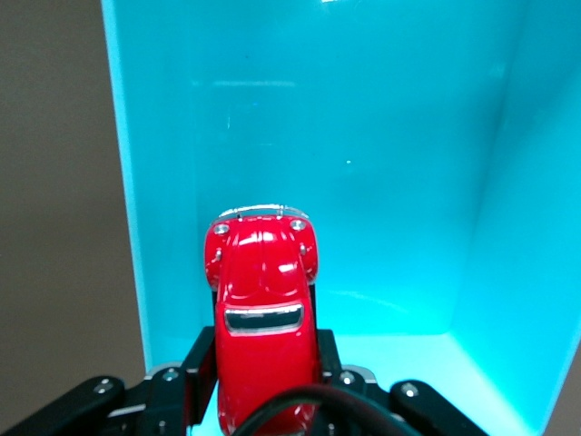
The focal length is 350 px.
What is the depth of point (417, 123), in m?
0.230
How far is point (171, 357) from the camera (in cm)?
20.4
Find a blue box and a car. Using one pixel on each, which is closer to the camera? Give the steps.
Blue box: at (414, 123), depth ≈ 23.0 cm
Car: at (260, 256), depth ≈ 14.1 cm
Depths: 14.1 < 23.0
Answer: car
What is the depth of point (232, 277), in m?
0.137
